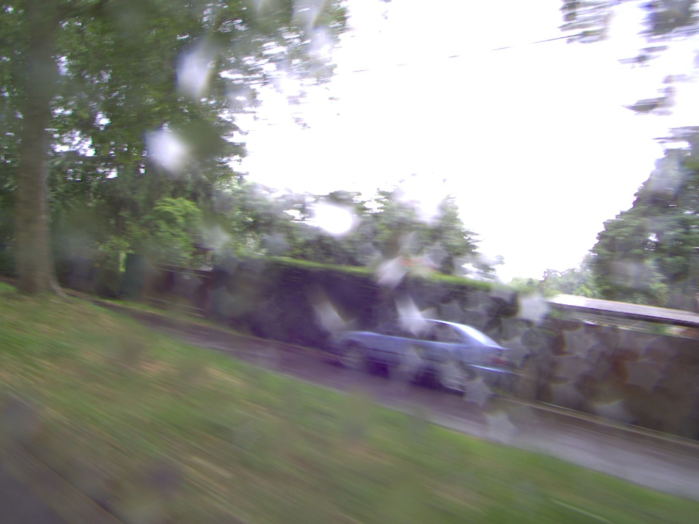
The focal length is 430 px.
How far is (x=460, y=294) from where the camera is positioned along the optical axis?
416 inches

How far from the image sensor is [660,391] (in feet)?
26.4

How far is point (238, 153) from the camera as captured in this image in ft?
41.3

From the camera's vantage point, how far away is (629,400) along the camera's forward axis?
27.3 feet

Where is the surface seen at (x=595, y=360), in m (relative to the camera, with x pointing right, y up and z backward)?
(5.18, -2.01, -8.75)

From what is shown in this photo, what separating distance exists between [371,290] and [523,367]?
4.33 metres

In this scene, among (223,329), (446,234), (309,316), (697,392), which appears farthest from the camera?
(446,234)

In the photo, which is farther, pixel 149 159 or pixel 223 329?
pixel 149 159

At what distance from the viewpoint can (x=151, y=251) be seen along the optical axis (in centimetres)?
1832

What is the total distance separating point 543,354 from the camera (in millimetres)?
9359

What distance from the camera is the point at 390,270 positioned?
11.3 m

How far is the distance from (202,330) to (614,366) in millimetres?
11729

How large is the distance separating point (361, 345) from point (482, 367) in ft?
9.43

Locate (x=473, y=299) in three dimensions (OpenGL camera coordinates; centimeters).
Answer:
(305, -88, -1035)

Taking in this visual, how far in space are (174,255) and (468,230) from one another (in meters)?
12.4

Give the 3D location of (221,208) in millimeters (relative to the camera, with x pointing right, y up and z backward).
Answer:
(-7161, 2884, -24772)

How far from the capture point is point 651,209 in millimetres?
24712

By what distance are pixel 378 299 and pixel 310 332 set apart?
2526mm

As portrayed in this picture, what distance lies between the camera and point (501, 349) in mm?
8404

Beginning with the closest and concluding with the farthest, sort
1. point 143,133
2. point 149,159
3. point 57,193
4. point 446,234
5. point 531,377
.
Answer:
point 531,377, point 143,133, point 446,234, point 57,193, point 149,159

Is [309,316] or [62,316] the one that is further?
[309,316]

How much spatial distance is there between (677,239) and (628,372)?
19.1m
